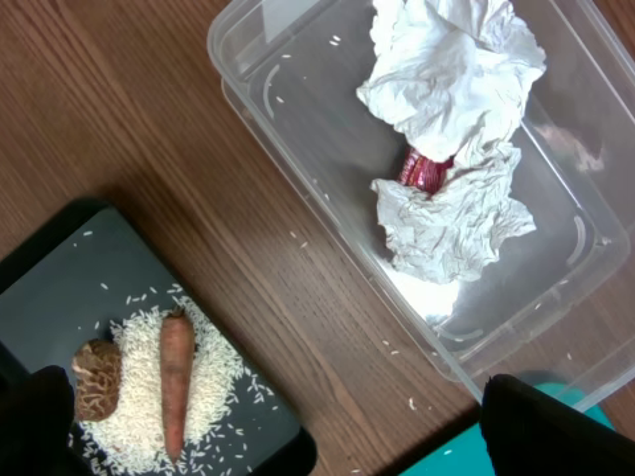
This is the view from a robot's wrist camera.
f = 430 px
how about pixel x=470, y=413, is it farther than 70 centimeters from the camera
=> nope
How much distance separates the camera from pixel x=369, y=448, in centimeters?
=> approx. 37.5 centimeters
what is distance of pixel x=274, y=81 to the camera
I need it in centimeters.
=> approx. 32.8 centimeters
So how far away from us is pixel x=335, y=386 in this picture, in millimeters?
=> approx. 365 millimeters
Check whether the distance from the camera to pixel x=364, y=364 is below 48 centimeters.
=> yep
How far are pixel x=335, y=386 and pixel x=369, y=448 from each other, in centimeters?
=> approx. 6.5 centimeters
